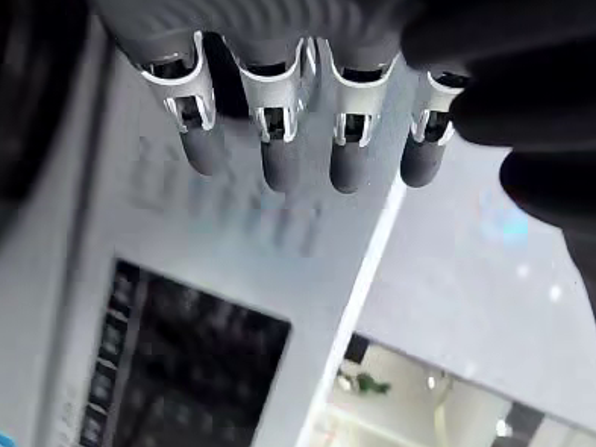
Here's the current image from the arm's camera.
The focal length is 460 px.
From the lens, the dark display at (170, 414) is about 18.2cm away.
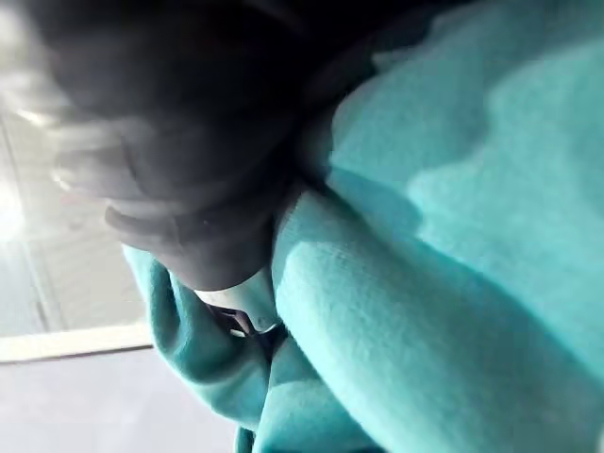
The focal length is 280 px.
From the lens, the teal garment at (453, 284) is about 5.0cm away.
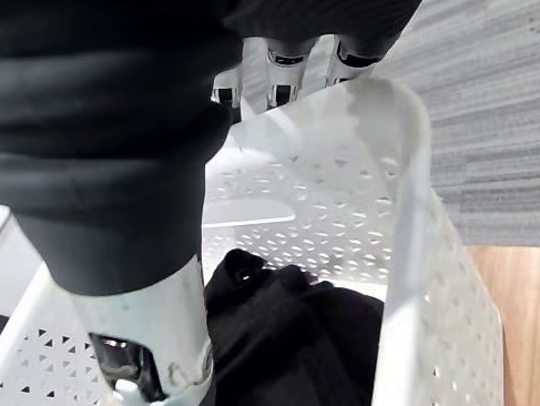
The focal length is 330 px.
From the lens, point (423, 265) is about 8.5cm away.
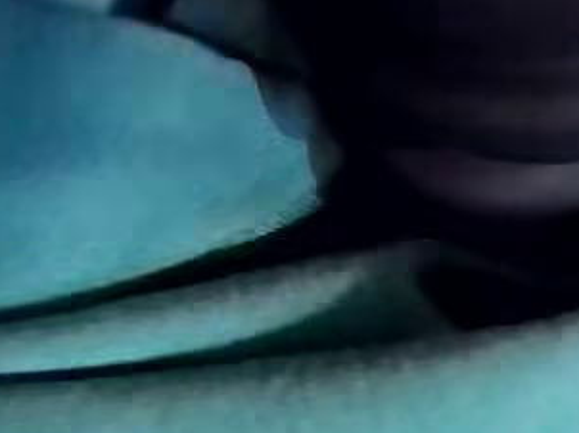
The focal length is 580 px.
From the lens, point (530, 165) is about 8.6cm away.
